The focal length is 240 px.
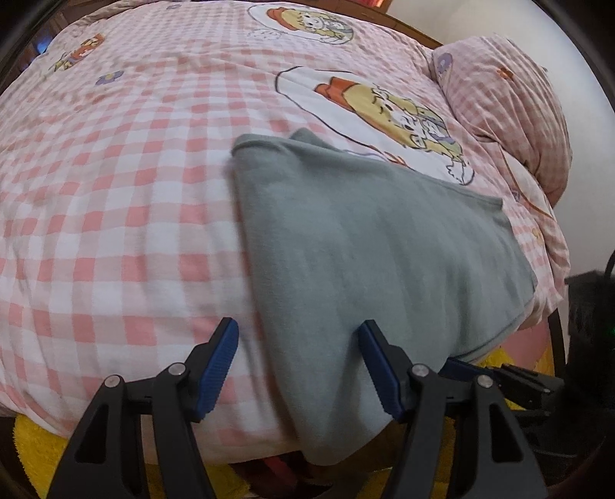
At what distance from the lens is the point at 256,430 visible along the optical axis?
0.098 metres

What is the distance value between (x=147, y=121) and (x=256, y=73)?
0.578 feet

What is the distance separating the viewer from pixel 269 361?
11.1 cm

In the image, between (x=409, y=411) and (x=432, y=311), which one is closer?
(x=409, y=411)

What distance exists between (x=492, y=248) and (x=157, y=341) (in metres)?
0.282

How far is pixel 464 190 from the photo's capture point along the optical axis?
0.648 feet

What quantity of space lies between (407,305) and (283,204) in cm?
9.3

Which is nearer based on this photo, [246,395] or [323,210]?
[246,395]

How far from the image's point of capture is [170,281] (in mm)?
111

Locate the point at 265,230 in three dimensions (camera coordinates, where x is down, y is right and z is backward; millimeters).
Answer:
(-16, -16, -117)

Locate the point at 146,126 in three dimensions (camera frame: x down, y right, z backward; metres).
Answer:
(-0.124, -0.138, -0.154)

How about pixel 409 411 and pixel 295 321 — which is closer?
pixel 409 411

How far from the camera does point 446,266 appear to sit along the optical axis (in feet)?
0.476

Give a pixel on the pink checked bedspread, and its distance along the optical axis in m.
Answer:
[115,192], 0.121 m

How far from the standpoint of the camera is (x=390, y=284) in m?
0.129

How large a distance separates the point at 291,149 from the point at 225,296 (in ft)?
0.324

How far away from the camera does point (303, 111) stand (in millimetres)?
212

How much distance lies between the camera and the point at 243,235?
0.132 m
